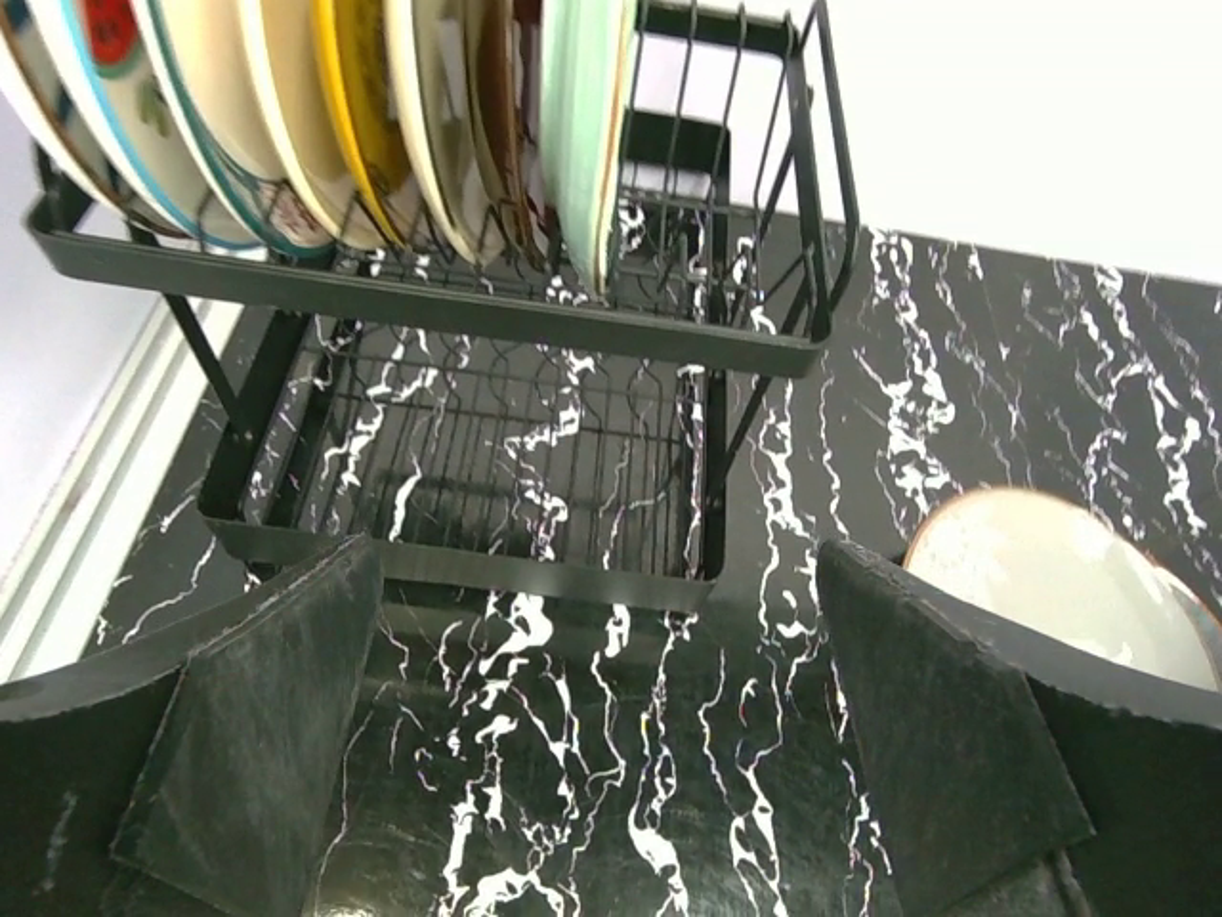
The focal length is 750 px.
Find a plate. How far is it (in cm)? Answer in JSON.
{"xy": [277, 33], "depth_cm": 21.2}
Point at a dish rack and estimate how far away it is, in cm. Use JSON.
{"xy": [430, 405], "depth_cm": 51.3}
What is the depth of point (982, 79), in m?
0.557
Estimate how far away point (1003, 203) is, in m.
0.649
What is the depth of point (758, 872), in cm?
38.6
